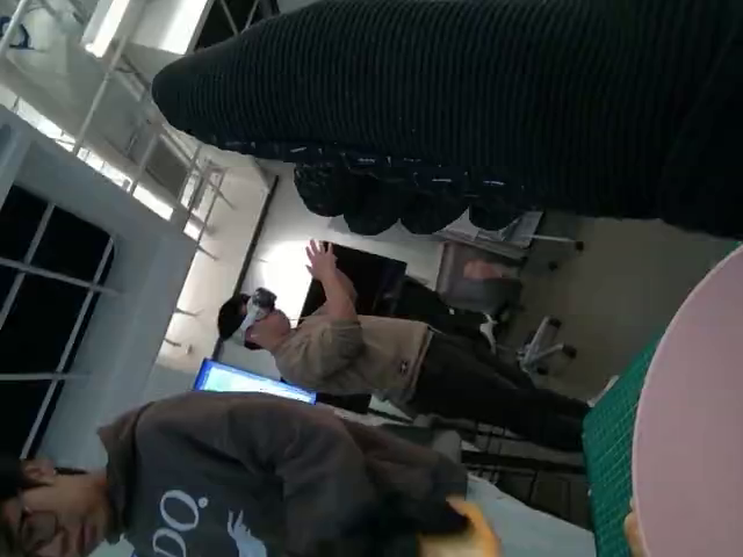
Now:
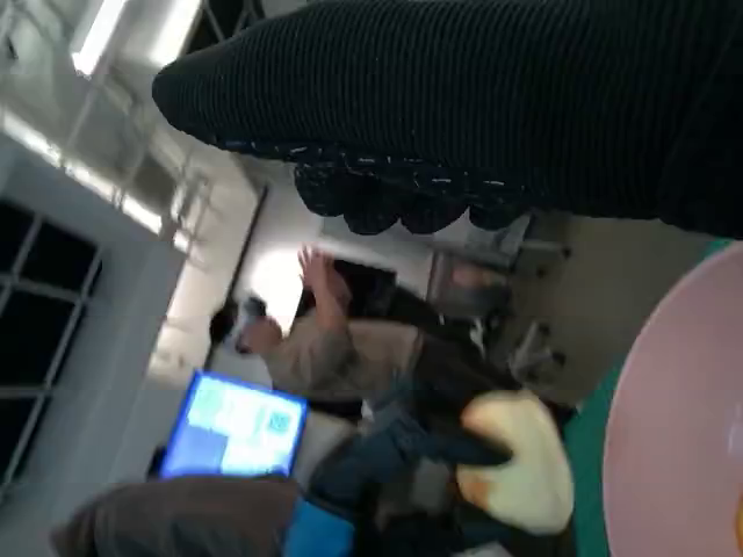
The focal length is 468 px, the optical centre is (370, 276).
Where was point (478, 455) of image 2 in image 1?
moved
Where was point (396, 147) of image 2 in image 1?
on the gripper
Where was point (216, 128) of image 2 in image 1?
on the gripper
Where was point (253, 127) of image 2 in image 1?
on the gripper
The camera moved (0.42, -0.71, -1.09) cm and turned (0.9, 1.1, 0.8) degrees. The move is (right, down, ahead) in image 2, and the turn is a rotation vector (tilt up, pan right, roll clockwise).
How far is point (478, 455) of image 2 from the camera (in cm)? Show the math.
Match in image 1: it moved, so can't triangulate
Depth ≈ 25.4 cm
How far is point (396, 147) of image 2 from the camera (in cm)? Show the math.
Match in image 1: it moves with the camera, so can't triangulate
Depth ≈ 7.7 cm
